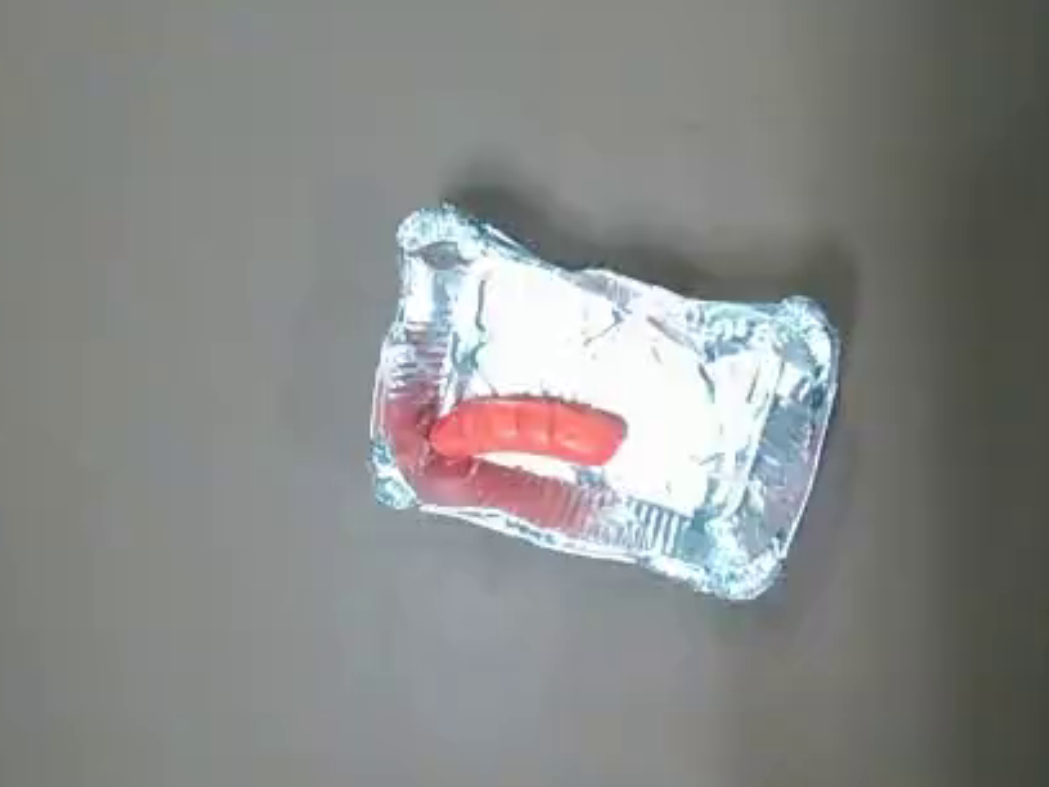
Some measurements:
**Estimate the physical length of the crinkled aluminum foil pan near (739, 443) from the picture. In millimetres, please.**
229 mm.

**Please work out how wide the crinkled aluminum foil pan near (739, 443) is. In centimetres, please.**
14.4 cm.

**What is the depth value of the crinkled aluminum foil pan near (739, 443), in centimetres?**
51.9 cm.

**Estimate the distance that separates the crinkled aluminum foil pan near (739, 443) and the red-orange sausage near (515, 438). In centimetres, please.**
11.9 cm.

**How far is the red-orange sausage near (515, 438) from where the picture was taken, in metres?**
0.531 m.

